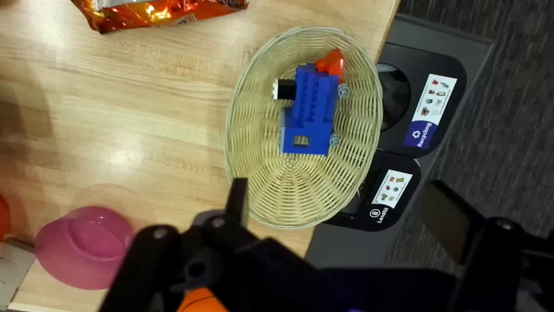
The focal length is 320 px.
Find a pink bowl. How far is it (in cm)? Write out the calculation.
Pixel: (86, 255)
Edges: (62, 282), (99, 206)
Span in pixels = sqrt((99 - 62)^2 + (282 - 206)^2) = 85 px
True span ≈ 11.3 cm
Depth = focal length * true span / span in pixels = 320 * 11.3 / 85 = 42.5 cm
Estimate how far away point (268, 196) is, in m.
0.401
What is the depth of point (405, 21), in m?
1.239
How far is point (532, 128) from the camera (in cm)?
149.9
